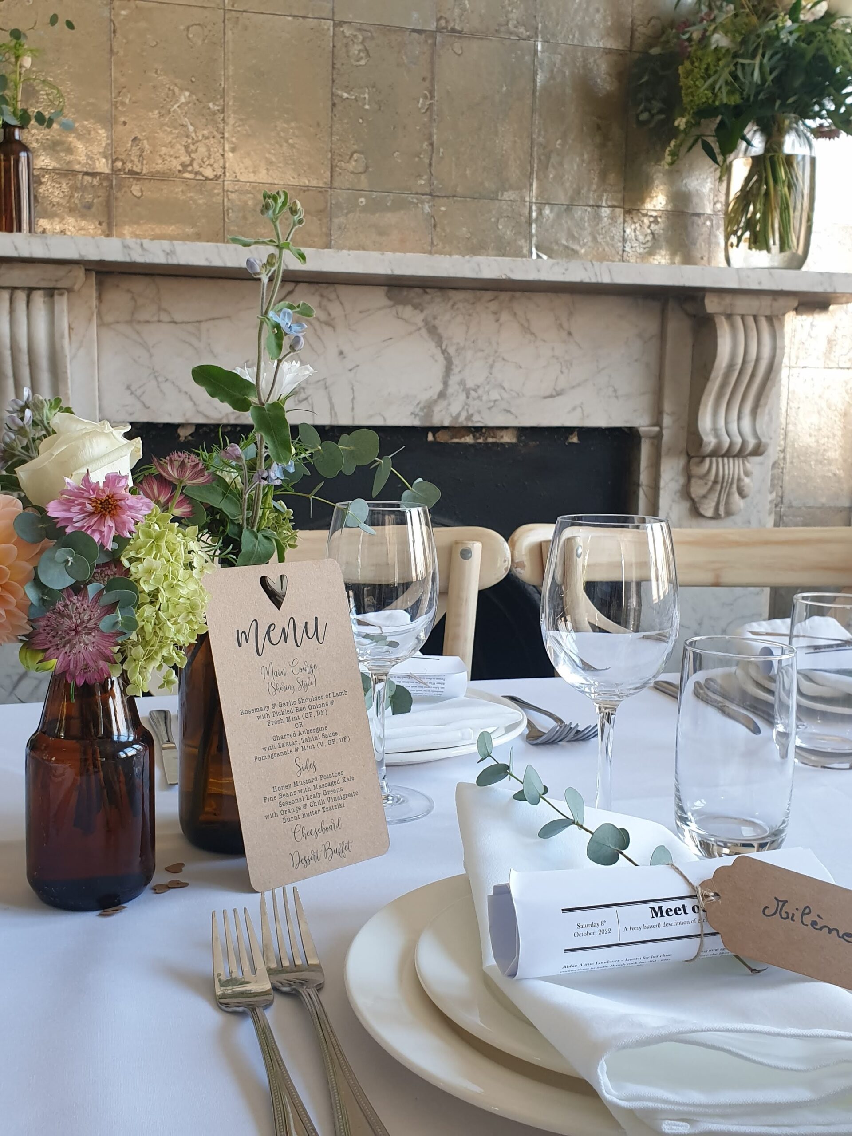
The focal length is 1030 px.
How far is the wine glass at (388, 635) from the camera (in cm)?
67.8
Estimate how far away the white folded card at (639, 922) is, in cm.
43.1
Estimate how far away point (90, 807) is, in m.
0.573
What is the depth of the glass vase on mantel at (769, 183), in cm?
243.9
